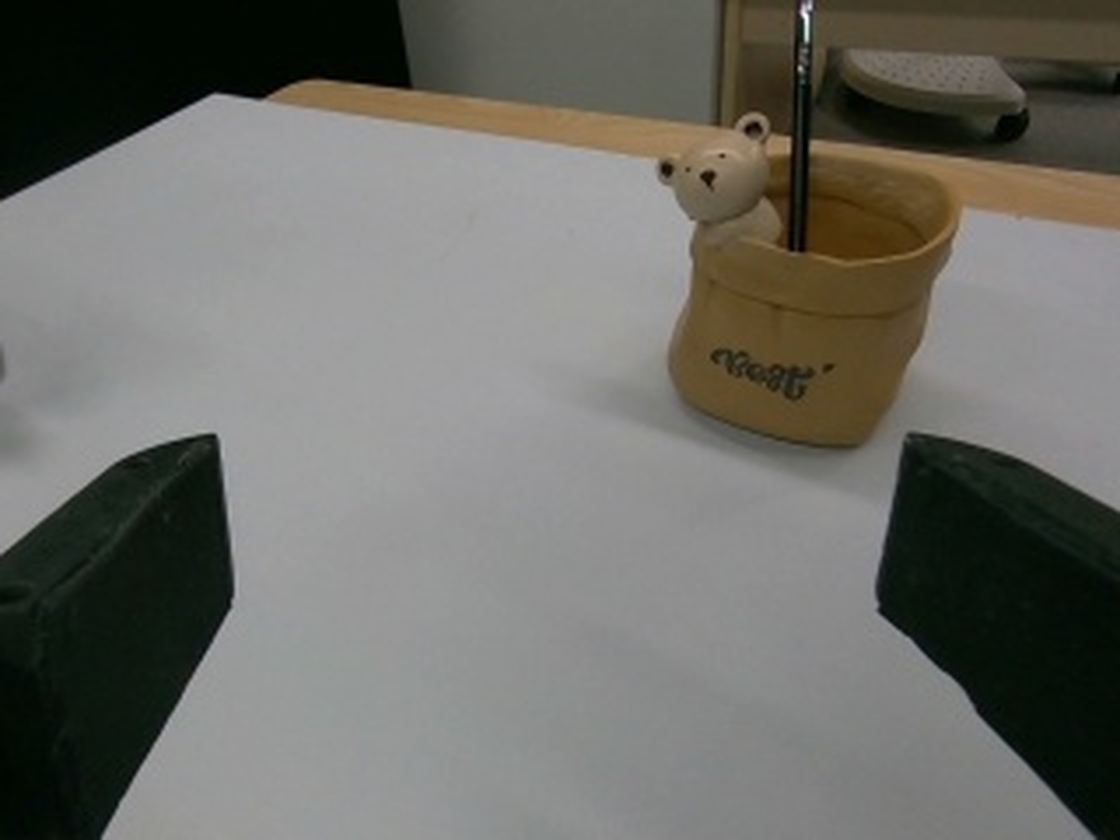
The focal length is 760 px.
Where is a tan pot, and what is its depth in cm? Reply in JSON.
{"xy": [799, 334], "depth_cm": 23.3}
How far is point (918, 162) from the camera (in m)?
0.44
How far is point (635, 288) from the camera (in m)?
0.35
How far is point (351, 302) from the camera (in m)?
0.38
